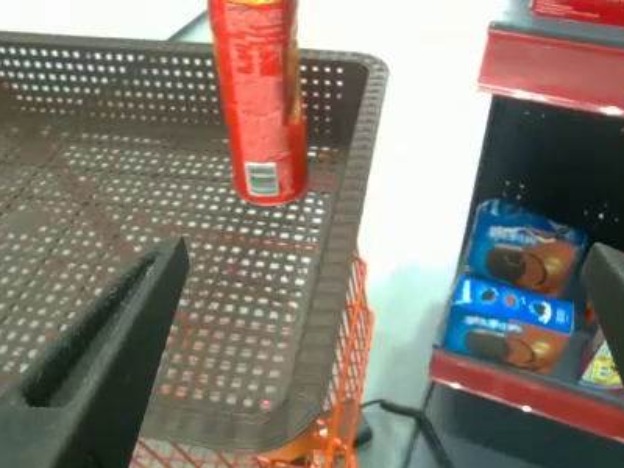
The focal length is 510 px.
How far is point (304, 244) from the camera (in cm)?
37.8
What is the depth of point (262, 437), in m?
0.234
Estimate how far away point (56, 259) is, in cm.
37.5
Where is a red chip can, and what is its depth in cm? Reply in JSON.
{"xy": [253, 24], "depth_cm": 29.8}
